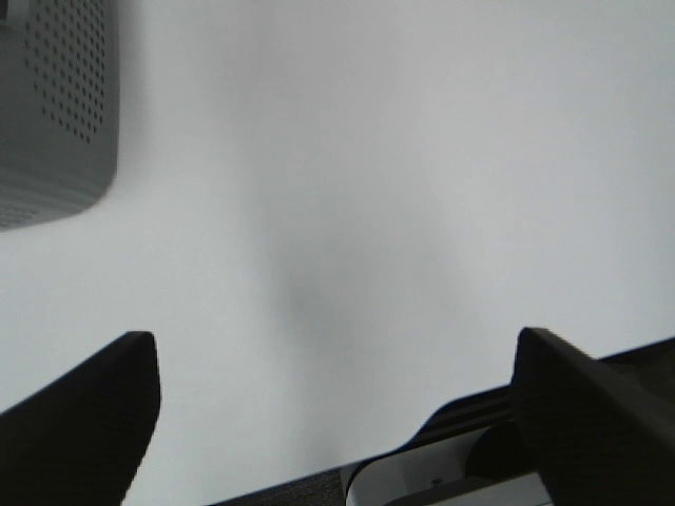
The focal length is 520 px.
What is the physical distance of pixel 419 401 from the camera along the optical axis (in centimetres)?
40.5

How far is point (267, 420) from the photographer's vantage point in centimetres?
39.7

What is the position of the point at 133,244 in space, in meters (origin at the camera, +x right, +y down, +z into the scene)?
(-0.157, 0.011, 0.405)

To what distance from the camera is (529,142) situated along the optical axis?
1.412ft

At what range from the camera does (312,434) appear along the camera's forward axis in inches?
15.66

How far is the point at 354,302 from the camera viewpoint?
1.345ft

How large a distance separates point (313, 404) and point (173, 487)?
0.12 m

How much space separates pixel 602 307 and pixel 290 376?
0.834 ft

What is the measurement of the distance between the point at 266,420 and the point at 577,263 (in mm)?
275

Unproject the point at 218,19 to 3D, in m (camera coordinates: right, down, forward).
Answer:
(-0.095, -0.171, 0.427)

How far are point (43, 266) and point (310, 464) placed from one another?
252 mm

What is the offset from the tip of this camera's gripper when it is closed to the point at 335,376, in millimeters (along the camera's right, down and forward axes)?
(0, 82, 282)

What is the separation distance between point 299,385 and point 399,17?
309 millimetres

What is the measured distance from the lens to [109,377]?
9.5 centimetres

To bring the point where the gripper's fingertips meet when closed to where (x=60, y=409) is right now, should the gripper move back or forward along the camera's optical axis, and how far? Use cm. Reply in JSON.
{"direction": "back", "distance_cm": 3.7}

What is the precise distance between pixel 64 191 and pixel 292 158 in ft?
0.54

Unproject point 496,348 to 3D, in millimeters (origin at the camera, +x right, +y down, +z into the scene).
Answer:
(127, 94, 412)

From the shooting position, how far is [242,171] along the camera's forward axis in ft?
1.36

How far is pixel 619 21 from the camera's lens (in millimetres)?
445

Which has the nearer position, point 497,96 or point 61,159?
point 61,159

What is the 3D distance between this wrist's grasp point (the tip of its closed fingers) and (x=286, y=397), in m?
0.30

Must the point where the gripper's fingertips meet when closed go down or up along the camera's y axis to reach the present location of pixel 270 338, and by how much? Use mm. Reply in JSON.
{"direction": "down", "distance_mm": 53}

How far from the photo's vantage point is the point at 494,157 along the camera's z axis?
0.43 metres

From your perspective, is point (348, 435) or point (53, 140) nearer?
point (53, 140)
